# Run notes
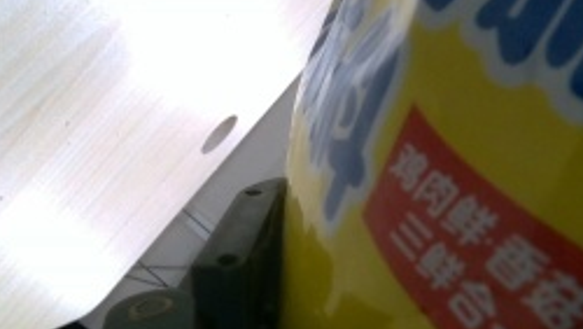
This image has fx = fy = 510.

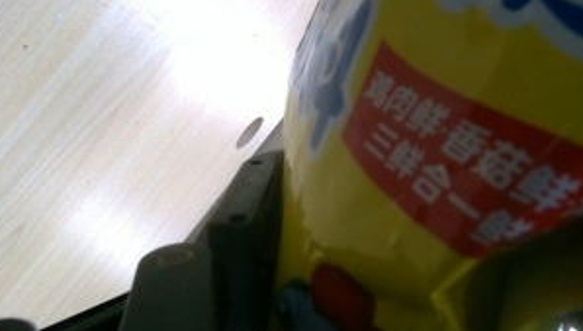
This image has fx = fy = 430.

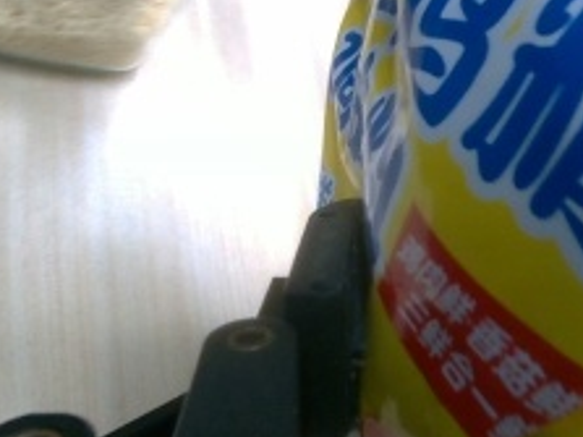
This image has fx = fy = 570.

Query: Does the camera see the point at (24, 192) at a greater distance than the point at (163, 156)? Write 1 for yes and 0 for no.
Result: 0
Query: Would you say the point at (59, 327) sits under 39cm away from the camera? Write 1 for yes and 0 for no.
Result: 1
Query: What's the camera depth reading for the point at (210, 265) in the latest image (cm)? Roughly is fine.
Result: By my estimate, the point at (210, 265) in the latest image is 19cm from the camera.
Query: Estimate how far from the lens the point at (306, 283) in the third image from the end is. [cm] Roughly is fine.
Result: The point at (306, 283) in the third image from the end lies at roughly 8cm from the camera.
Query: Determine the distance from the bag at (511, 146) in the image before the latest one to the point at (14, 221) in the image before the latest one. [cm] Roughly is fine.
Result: The Euclidean distance from the bag at (511, 146) in the image before the latest one to the point at (14, 221) in the image before the latest one measures 31cm.
